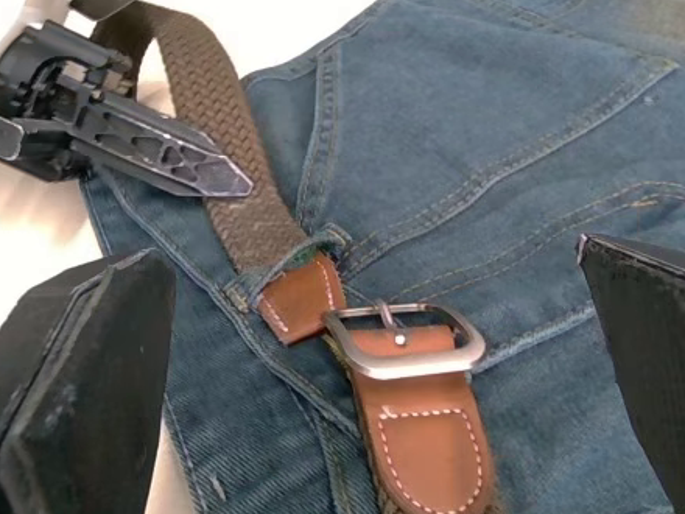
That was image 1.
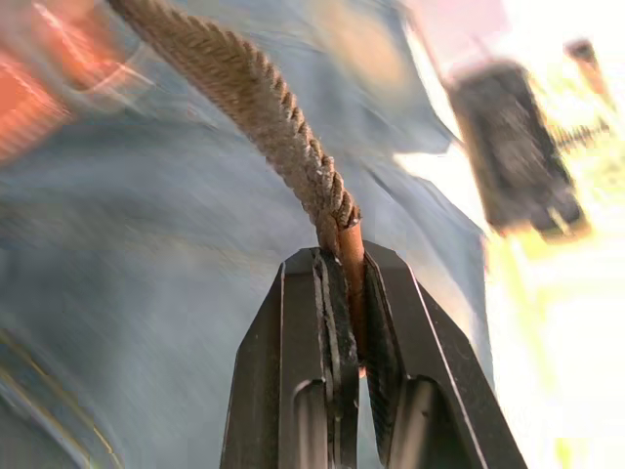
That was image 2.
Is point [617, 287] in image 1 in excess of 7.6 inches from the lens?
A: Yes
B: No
B
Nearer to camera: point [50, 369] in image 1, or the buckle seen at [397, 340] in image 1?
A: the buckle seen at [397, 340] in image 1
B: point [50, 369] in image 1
B
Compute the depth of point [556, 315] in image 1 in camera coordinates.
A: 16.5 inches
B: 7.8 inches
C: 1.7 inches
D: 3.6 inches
B
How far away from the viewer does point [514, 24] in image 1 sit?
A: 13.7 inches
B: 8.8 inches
A
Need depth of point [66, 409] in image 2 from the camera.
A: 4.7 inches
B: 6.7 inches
A
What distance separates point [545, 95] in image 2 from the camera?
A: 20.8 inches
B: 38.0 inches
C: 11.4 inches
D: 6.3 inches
A
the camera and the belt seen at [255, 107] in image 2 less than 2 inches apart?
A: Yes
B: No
B
